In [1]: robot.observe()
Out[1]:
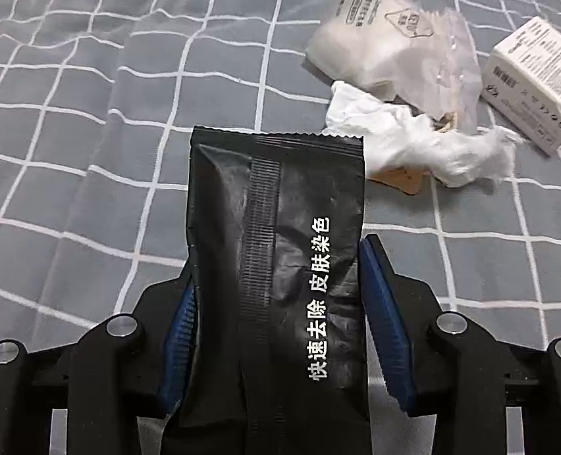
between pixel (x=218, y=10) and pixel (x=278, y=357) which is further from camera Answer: pixel (x=218, y=10)
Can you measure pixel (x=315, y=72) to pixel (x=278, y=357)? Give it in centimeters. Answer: roughly 18.3 centimeters
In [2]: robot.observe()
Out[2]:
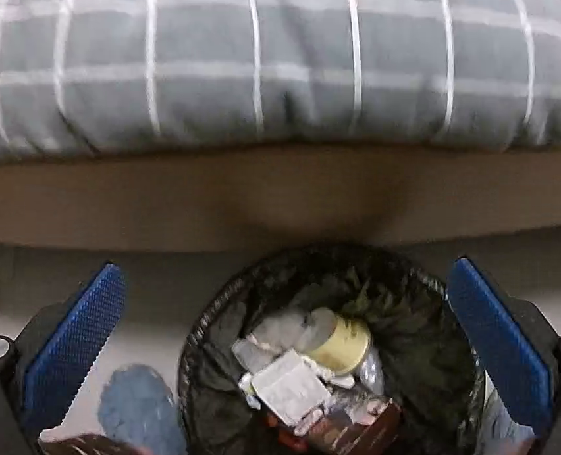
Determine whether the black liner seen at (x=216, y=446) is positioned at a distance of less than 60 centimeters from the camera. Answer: yes
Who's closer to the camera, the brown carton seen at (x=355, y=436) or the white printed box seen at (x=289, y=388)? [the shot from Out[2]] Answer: the brown carton
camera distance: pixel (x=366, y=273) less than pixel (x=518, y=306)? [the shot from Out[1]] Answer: yes
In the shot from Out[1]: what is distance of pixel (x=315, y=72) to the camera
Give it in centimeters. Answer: roughly 23.0 centimeters
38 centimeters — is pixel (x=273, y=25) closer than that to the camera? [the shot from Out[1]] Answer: yes
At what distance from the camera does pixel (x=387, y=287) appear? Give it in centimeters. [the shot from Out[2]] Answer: roughly 40.6 centimeters
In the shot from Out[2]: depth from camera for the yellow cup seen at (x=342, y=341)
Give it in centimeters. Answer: roughly 50.3 centimeters
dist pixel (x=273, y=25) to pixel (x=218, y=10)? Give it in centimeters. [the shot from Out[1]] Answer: roughly 4.3 centimeters
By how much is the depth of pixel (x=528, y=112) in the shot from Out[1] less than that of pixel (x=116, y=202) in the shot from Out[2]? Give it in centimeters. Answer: 8.4 centimeters
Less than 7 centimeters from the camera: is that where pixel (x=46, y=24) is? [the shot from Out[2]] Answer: no
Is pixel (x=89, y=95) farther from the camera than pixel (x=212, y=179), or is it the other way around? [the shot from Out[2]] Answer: pixel (x=212, y=179)
